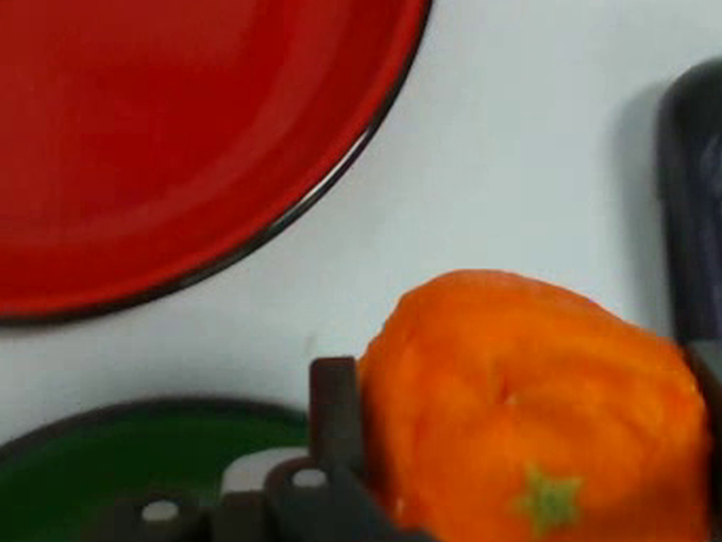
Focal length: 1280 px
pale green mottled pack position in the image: Not found
